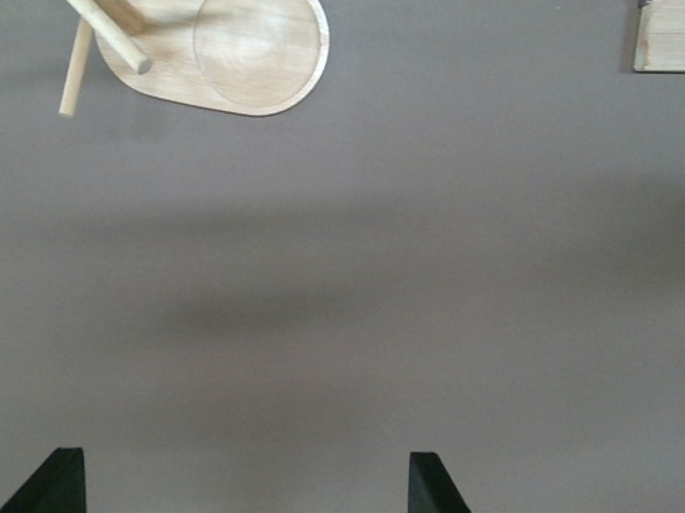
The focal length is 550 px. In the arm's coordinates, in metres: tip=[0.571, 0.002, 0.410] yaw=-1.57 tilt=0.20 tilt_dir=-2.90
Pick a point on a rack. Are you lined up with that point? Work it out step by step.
Rack: at (252, 41)
Spot straight below the gripper: (253, 199)
Offset right in the image ≈ 0.006 m
Offset up in the image ≈ 0.152 m
Image right, in the arm's axes = (cos(yaw), sin(yaw)) = (cos(-1.57), sin(-1.57)) = (0.001, -1.000)
Image up, in the arm's axes = (-sin(yaw), cos(yaw)) = (1.000, 0.001)
Move = offset right · image right + offset up · image up = 0.006 · (0.001, -1.000) + 0.152 · (1.000, 0.001) = (0.152, -0.006) m
New position = tip + move = (0.571, 0.002) + (0.152, -0.006) = (0.723, -0.004) m
Length of the move = √(0.152² + (-0.006)²) = 0.152 m
Lined up (within 0.02 m)? 0.152 ≥ 0.02, so no
